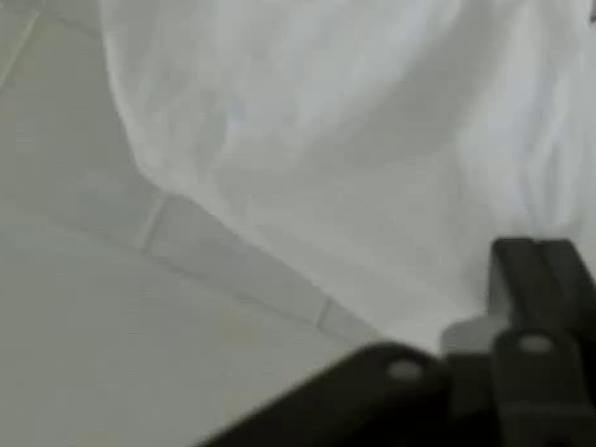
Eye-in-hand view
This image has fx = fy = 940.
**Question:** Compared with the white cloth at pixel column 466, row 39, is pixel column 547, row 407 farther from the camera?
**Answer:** no

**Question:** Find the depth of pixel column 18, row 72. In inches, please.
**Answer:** about 22.7 in

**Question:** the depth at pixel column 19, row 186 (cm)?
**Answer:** about 56.9 cm

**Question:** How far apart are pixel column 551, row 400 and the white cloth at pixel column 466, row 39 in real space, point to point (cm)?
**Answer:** about 7.8 cm

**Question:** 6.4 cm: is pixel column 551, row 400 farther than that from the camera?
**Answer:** yes

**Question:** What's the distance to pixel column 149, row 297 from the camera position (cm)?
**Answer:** about 24.6 cm

